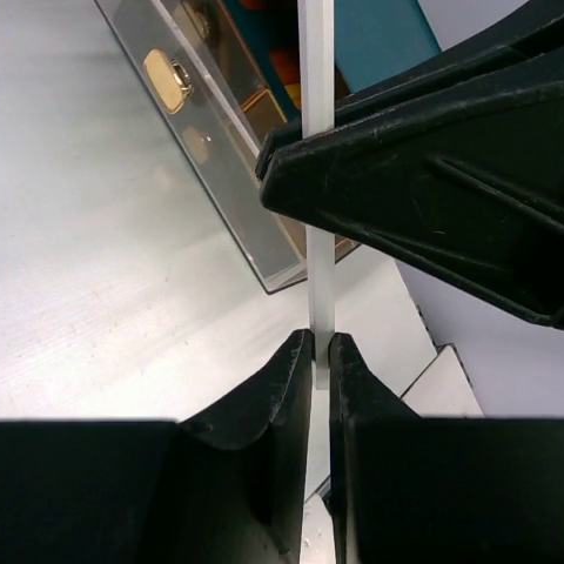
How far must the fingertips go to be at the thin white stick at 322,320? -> 0.011 metres
